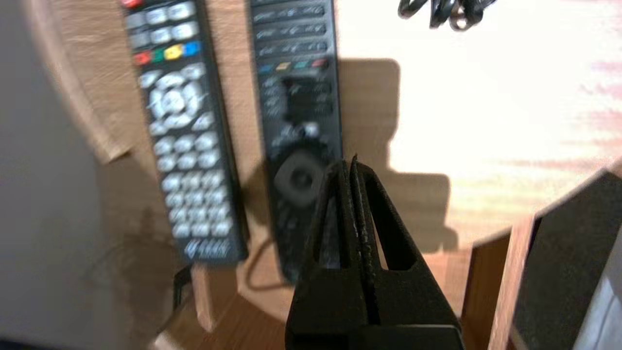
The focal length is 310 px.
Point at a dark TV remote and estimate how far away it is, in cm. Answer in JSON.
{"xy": [167, 28], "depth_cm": 18.4}
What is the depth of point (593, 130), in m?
0.163
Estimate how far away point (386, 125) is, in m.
0.188
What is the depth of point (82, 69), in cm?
21.7
